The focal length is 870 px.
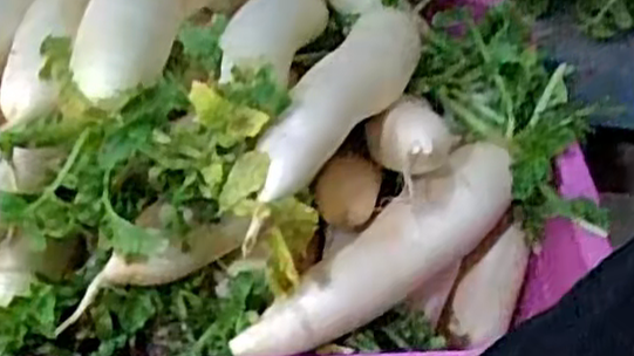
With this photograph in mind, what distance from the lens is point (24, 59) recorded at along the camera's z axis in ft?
2.031

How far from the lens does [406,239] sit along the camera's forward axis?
2.230 ft

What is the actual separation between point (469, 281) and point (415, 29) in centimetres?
24.0

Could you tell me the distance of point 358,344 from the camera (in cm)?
67.0

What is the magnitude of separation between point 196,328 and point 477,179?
0.834 feet

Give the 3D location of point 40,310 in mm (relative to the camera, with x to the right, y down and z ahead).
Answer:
(-196, 94, 612)

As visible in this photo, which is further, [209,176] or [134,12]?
[134,12]

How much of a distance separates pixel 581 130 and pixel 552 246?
105 mm

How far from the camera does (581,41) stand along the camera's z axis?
1.231 m

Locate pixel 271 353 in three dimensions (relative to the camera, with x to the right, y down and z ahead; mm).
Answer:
(-32, 123, 605)

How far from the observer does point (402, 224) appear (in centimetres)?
69.2

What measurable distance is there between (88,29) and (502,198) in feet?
1.182

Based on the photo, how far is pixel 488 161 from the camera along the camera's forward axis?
73.6cm

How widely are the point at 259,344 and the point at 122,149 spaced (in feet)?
0.576

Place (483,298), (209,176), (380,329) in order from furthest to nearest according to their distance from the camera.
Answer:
(483,298) → (380,329) → (209,176)

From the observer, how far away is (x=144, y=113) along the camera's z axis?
1.654 ft

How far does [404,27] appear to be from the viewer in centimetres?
80.5

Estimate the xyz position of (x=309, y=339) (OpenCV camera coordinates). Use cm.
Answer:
(-0.5, 11.6, 62.1)

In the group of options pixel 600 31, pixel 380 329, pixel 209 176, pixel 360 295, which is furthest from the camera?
pixel 600 31

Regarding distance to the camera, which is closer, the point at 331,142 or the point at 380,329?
the point at 331,142

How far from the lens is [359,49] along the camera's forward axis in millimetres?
726

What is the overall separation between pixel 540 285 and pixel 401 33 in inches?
10.31
